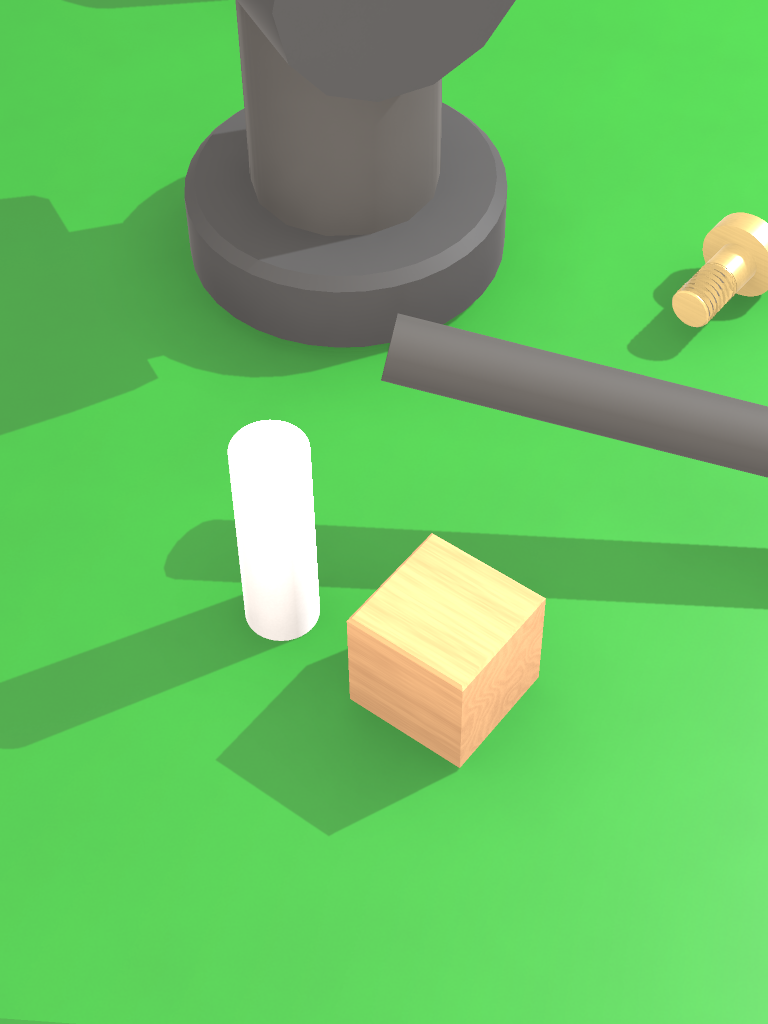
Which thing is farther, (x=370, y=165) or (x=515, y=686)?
(x=370, y=165)

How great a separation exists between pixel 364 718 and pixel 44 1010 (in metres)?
0.130

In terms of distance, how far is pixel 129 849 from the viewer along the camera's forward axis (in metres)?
0.544

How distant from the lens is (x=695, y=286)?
0.666 metres

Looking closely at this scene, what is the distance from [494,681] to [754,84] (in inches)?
13.65

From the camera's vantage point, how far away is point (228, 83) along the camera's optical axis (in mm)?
783

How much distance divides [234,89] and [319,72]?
0.204m

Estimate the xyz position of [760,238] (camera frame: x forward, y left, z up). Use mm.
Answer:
(672, -136, 99)

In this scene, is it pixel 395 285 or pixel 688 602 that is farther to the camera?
pixel 395 285

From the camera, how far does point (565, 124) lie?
76.2cm

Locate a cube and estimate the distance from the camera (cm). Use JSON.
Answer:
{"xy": [445, 648], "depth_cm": 53.8}

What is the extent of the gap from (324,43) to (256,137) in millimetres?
82

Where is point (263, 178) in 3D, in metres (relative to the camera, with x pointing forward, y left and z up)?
(0.666, 0.043, 0.119)

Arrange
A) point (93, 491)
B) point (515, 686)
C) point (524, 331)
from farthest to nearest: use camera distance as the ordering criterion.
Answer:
point (524, 331)
point (93, 491)
point (515, 686)

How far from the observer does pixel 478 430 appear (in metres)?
0.652

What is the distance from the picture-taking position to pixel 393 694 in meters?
0.557

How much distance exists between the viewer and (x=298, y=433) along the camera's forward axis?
0.545 meters

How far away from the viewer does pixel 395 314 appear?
0.665m
